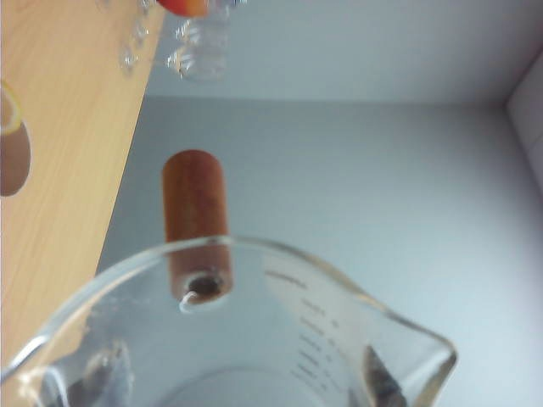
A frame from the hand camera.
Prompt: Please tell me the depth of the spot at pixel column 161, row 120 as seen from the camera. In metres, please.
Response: 2.298 metres

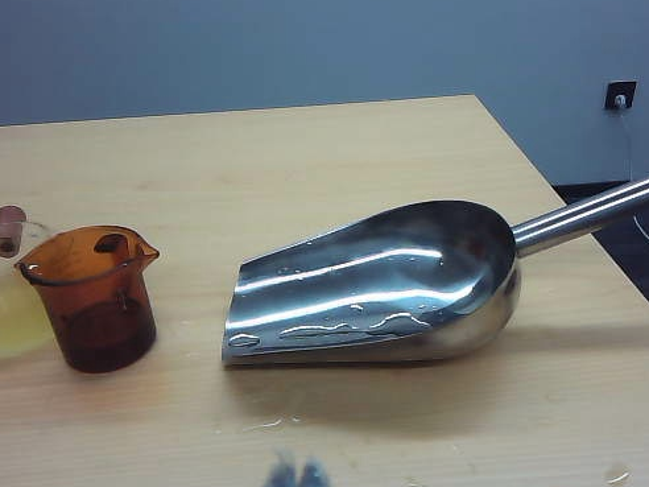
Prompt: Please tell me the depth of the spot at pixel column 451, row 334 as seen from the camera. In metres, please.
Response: 0.284 metres

